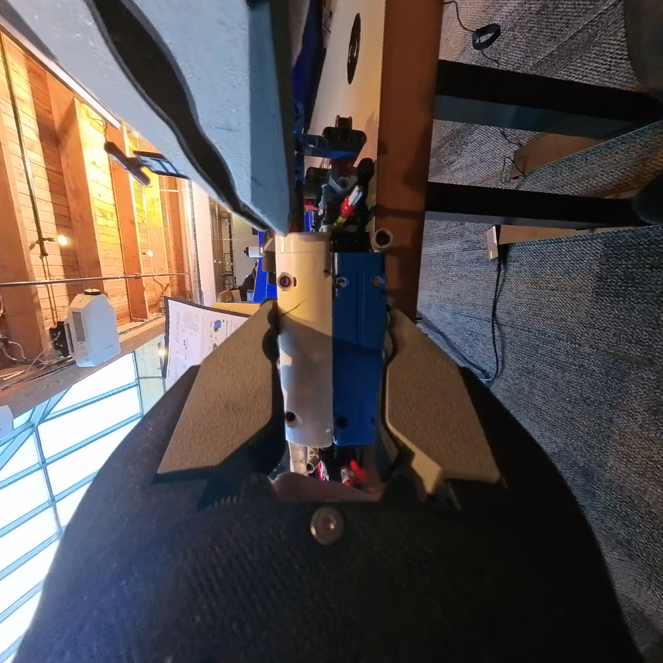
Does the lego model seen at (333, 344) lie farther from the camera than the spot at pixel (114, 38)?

Yes

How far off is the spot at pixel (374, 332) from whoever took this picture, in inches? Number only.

4.9

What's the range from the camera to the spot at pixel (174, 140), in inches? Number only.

3.1

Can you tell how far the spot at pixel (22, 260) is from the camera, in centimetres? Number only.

280.2

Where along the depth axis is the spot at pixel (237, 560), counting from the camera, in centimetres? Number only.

4.6

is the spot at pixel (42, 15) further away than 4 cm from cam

Yes

